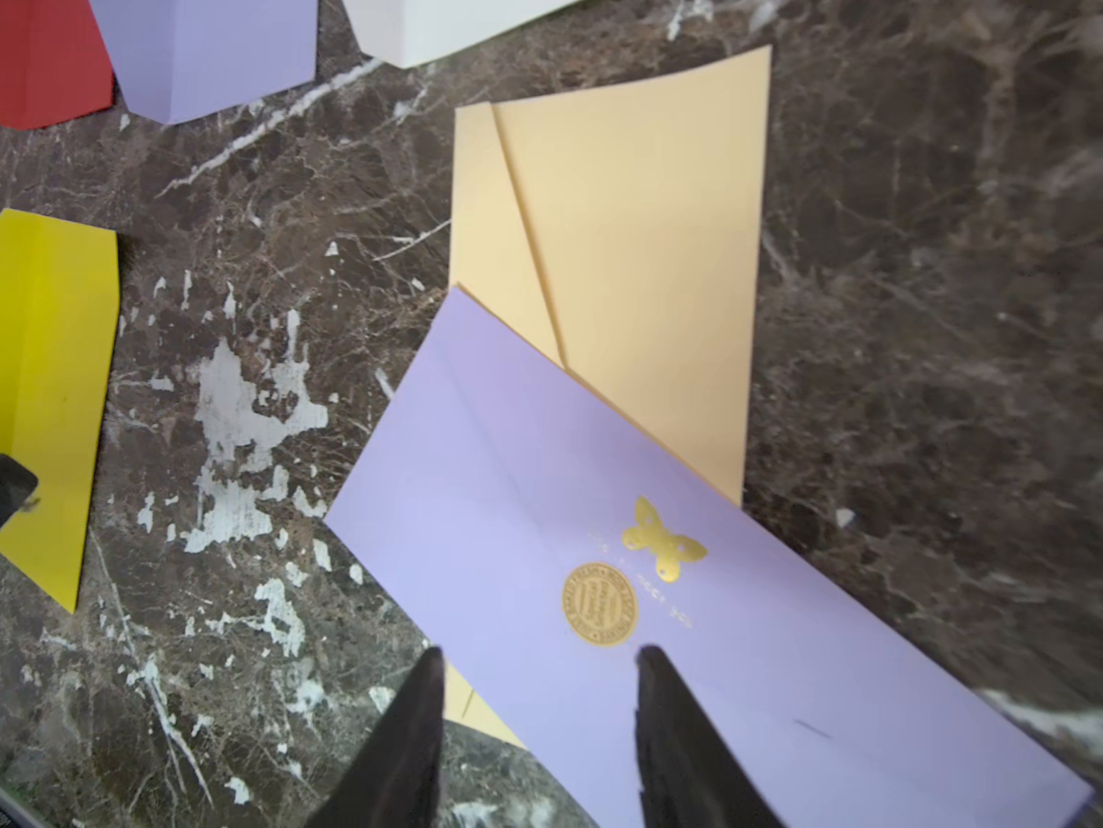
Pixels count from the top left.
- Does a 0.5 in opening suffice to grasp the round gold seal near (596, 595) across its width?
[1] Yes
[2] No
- 2
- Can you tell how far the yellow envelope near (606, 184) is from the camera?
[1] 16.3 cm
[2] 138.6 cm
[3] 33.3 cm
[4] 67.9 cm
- 1
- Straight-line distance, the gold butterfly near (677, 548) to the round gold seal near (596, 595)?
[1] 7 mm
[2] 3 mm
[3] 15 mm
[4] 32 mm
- 4
